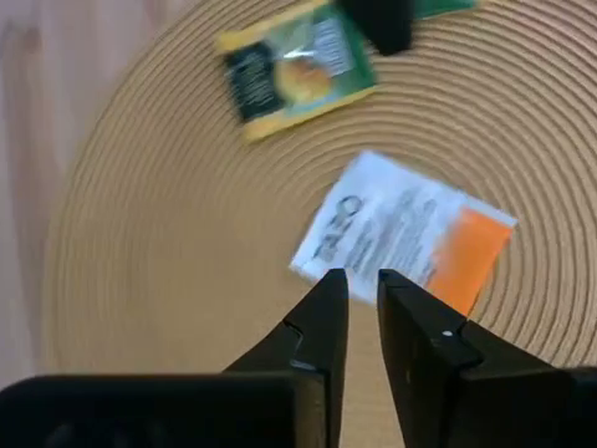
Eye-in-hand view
Looking through the camera, the white-and-orange tea sachet at [402, 237] is about 18.5 cm away.
In camera coordinates, the surface at [310, 40] has a depth of 21.5 cm.
From the viewpoint of this photo, the surface at [452, 423] is 6.0 cm away.
